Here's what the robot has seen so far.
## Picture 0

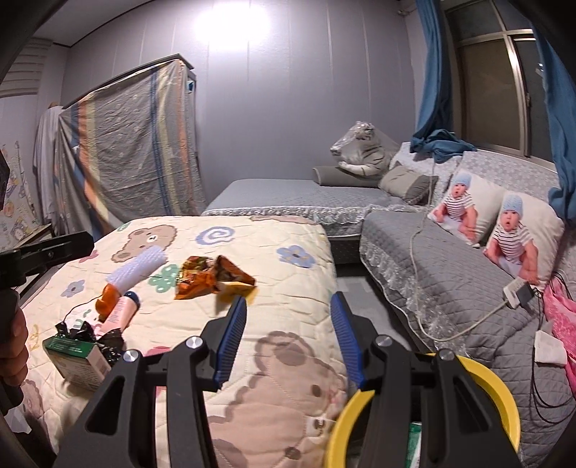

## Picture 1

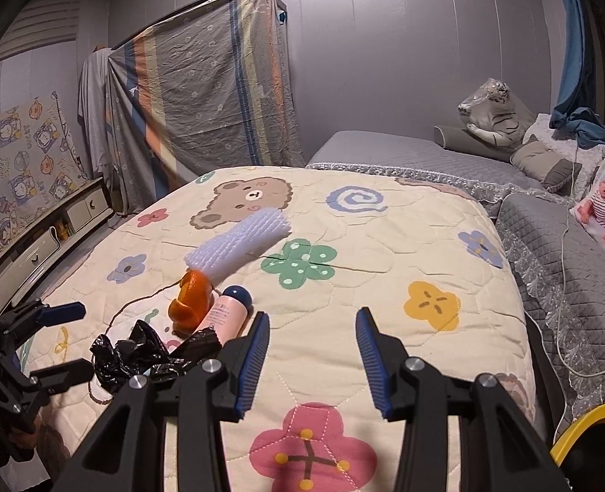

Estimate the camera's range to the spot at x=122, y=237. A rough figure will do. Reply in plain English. Roughly 17 inches from the viewpoint.
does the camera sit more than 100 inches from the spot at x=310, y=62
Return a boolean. false
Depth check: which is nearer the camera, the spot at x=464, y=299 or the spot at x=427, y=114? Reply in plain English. Should be the spot at x=464, y=299.
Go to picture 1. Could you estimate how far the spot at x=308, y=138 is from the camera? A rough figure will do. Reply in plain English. Looks like 77 inches.
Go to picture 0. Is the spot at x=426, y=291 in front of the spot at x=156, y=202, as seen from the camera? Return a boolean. true
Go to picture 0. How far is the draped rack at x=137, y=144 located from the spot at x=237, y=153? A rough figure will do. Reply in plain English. I'd say 38 inches.
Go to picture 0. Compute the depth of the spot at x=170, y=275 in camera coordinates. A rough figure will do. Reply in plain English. Approximately 16 inches.
